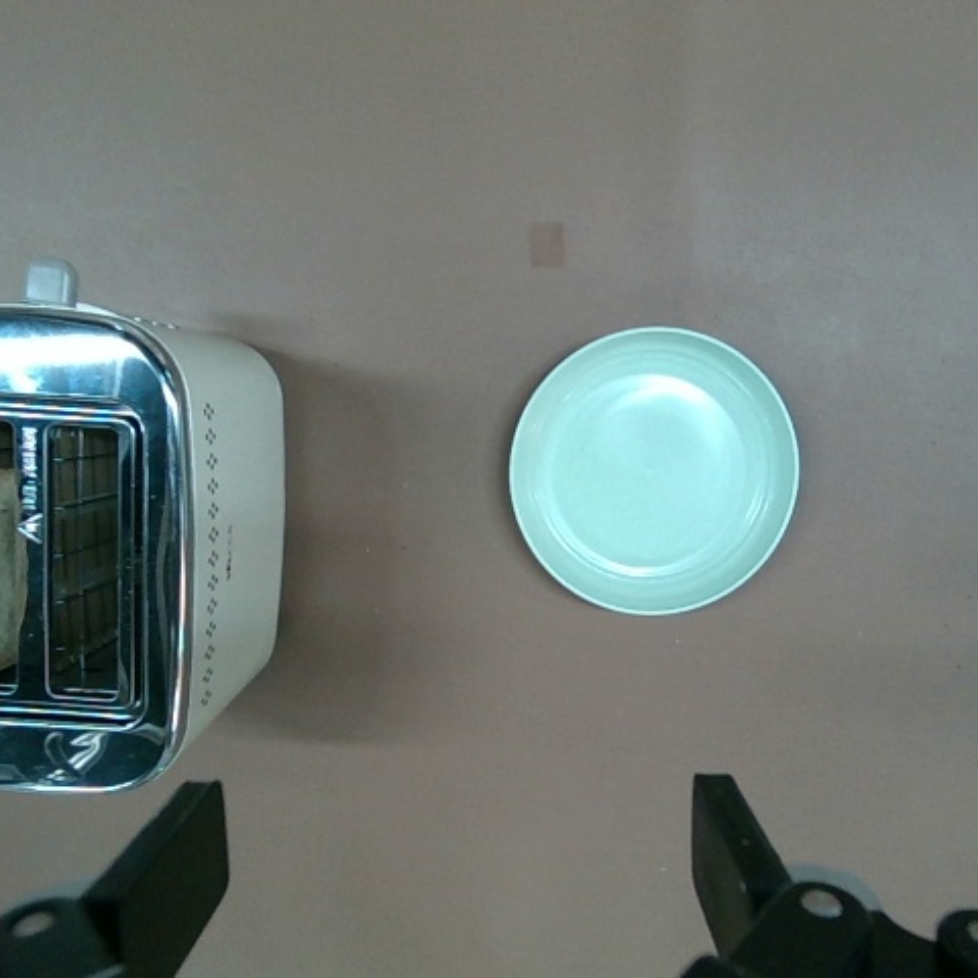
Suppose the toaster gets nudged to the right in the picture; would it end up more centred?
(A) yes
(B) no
A
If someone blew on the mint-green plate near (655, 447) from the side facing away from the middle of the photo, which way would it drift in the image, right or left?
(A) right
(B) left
B
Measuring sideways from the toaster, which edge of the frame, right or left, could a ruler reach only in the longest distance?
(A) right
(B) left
A
